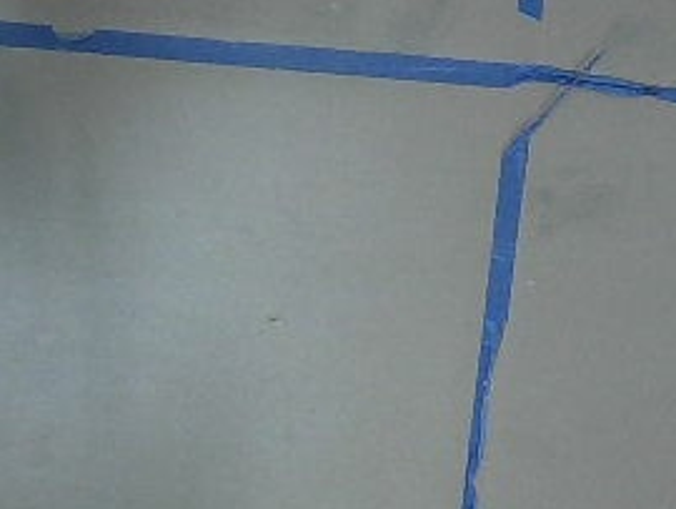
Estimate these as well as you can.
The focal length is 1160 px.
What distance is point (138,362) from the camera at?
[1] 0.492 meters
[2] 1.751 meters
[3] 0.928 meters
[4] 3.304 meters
[1] 0.492 meters
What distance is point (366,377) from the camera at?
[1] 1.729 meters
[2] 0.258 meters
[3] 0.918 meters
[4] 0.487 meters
[4] 0.487 meters
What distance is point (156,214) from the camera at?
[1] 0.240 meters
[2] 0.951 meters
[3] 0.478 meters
[3] 0.478 meters
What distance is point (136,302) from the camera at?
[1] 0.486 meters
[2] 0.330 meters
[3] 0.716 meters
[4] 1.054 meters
[1] 0.486 meters
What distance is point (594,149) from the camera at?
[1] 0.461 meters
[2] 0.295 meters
[1] 0.461 meters
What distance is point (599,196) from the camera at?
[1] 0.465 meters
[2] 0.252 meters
[1] 0.465 meters
